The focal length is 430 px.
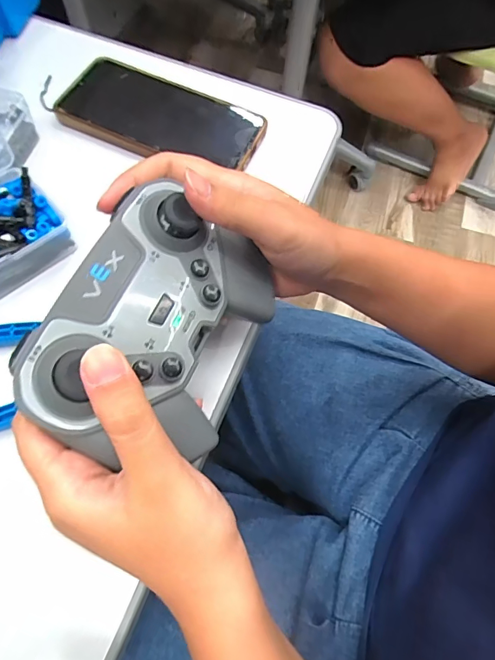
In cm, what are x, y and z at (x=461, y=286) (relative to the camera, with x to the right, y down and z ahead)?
(15.1, -3.0, 30.0)

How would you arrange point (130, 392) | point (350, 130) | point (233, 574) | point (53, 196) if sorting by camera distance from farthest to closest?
point (350, 130)
point (53, 196)
point (233, 574)
point (130, 392)

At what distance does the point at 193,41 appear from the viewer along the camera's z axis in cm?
119.5

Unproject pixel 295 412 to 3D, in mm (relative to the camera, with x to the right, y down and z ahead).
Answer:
(50, 87, 448)

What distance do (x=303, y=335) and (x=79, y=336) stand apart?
0.320 metres

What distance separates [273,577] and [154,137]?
14.68 inches

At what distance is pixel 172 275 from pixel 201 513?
11.0 cm

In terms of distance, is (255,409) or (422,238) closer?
(255,409)

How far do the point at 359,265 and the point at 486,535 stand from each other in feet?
0.558

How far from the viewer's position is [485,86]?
1.205 meters

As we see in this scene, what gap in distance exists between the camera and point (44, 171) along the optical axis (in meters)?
0.355

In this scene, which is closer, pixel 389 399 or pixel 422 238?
pixel 389 399

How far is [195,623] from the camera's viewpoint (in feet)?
0.592

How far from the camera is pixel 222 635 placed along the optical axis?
0.177 m

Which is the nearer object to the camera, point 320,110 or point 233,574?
point 233,574

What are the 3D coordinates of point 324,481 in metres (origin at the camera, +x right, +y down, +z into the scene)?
(0.076, 0.150, 0.421)

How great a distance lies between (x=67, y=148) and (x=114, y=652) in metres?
0.343

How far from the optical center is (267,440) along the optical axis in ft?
1.516

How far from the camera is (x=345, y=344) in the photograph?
1.497 ft

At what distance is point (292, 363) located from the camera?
46.6cm

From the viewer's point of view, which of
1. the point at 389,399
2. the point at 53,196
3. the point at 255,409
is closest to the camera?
the point at 53,196

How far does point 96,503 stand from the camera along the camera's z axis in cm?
17.2

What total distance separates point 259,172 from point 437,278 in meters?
0.229
